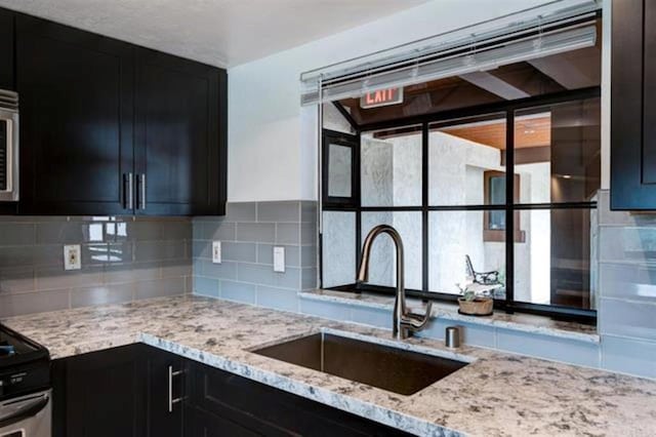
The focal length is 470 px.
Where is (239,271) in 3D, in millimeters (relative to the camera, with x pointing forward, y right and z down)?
(2443, -462, 275)

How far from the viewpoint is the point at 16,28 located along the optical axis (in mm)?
1796

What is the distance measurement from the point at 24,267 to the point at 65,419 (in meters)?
0.80

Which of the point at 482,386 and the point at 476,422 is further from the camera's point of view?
the point at 482,386

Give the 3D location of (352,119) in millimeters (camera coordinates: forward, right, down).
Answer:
(2346, 121, -495)

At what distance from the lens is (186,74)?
233 centimetres

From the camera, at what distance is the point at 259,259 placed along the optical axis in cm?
235

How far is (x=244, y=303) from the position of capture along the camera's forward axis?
241cm

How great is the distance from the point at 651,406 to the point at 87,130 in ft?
7.10

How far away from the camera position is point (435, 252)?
2061 mm

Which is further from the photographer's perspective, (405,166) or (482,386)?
(405,166)

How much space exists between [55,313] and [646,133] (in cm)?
231

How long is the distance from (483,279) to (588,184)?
55 centimetres

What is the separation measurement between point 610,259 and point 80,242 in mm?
2192

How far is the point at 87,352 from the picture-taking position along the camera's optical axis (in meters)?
1.66

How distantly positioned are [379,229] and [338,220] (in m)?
0.59

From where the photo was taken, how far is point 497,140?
1.89 meters

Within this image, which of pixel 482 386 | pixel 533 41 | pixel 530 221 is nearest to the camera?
pixel 482 386

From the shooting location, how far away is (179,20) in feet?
6.18

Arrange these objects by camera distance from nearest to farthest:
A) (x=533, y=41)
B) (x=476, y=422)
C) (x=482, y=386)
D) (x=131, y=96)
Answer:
(x=476, y=422)
(x=482, y=386)
(x=533, y=41)
(x=131, y=96)

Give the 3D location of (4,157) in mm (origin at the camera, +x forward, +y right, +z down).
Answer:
(1738, -1200, -226)

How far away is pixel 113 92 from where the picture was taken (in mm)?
2070

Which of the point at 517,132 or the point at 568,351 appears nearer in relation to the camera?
the point at 568,351
